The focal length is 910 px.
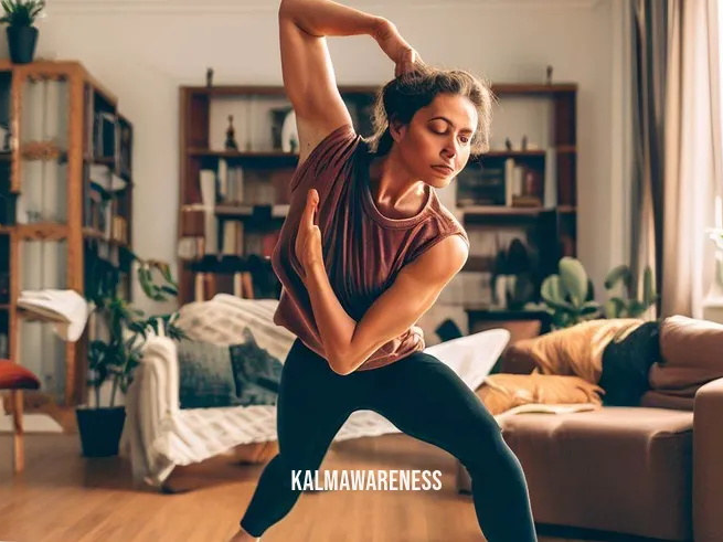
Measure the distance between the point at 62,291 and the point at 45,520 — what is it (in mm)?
1972

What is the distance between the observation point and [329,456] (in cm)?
444

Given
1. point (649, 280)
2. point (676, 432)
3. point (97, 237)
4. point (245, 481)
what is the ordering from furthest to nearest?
point (97, 237)
point (649, 280)
point (245, 481)
point (676, 432)

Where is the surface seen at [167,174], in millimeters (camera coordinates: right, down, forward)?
(-1340, -662, 6254)

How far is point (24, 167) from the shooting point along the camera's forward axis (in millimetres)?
5509

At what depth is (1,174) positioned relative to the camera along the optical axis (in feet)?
18.4

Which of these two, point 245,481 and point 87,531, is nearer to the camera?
point 87,531

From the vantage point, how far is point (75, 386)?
213 inches

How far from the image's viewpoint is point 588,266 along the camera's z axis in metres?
6.11

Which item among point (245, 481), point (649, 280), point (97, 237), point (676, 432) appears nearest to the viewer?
point (676, 432)

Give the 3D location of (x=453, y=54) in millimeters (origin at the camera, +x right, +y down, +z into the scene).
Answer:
(627, -1481, 6196)

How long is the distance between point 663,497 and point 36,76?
4340 millimetres

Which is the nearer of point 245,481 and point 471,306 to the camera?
point 245,481

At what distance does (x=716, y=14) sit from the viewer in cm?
417

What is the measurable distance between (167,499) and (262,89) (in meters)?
3.24

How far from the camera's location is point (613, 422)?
9.90 feet

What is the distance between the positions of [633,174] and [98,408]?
3.26 metres

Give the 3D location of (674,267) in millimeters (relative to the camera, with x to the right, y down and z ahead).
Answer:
(1605, -17, 4627)

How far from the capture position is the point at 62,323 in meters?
4.85

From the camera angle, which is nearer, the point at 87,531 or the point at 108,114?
the point at 87,531

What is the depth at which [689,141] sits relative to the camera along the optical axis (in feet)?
14.7

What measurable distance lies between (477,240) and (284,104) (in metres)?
1.60

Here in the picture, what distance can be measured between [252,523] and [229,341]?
115 inches
